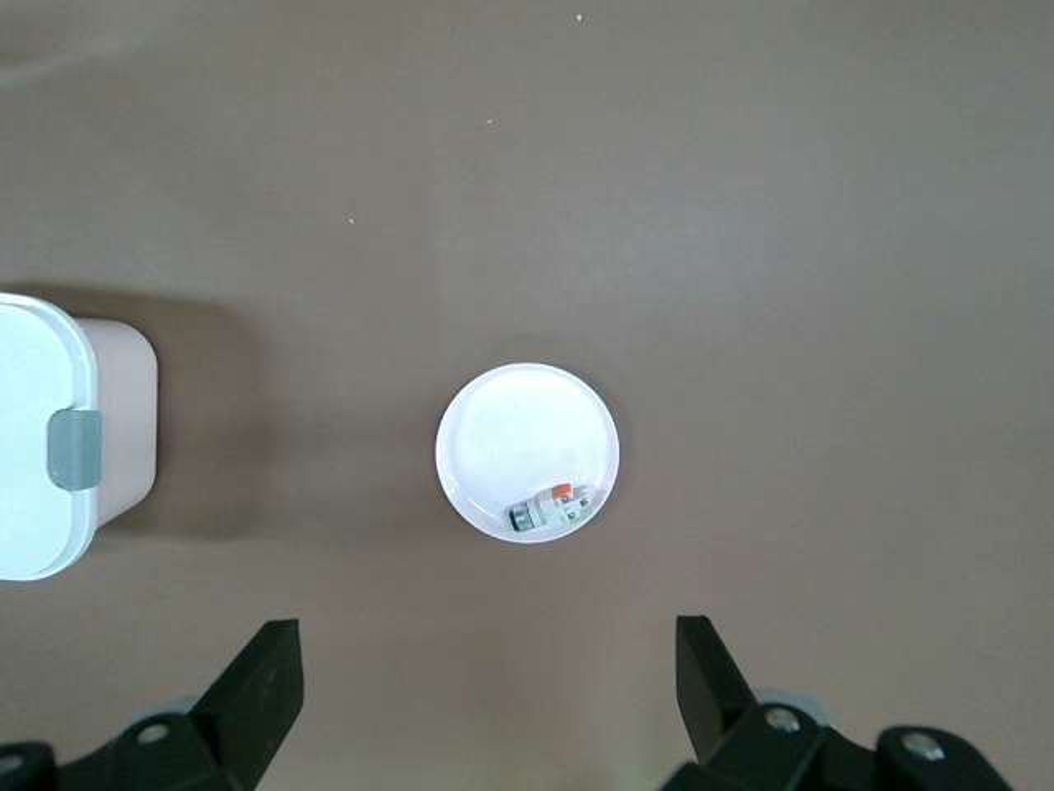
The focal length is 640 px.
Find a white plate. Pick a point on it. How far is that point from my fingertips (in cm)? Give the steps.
Where the fingertips would meet: at (488, 630), depth ≈ 16.4 cm
White plate: at (524, 429), depth ≈ 65.3 cm
Forward = object depth - fingertip depth = 65.3 - 16.4 = 48.9 cm
Right of the fingertips ≈ 0.5 cm
Down from the fingertips ≈ -2.8 cm
Total distance = √(forward² + right² + down²) = √(48.9² + 0.5² + (-2.8)²) = 49.0 cm
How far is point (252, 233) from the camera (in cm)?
63.8
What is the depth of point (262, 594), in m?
0.69
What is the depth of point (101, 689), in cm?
70.5
